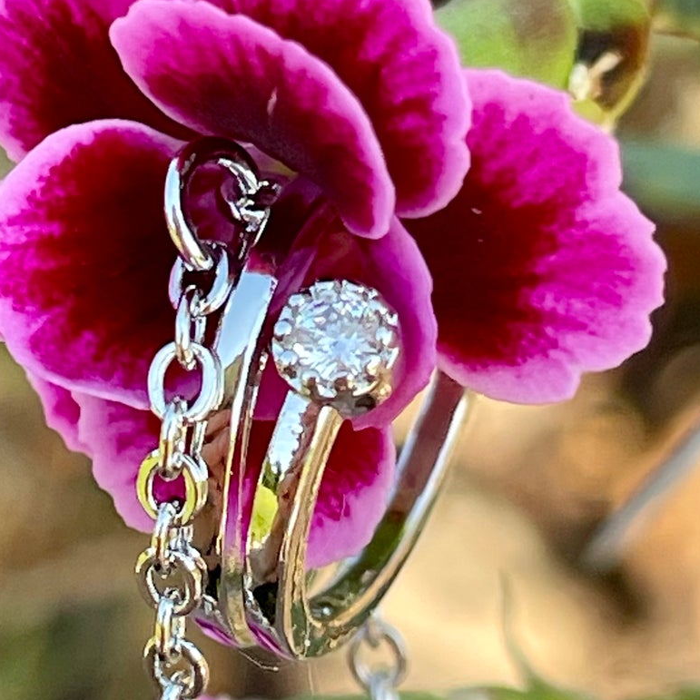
For the log: distance between the jewelry at (278, 609) and the prong setting at (337, 345)? Roughly is fine.

Straight line: 1 centimeter.

Estimate depth: the pink flower at (320, 133). Roughly is fine.

Close to 6 centimeters.

Let me know the depth of the jewelry. Roughly is fine.

I'd estimate 7 centimeters.

What is the distance between the silver ring at (290, 492) and the magenta flower petal at (538, 251), measured point to point? Roughly is fine.

It's about 1 centimeter.

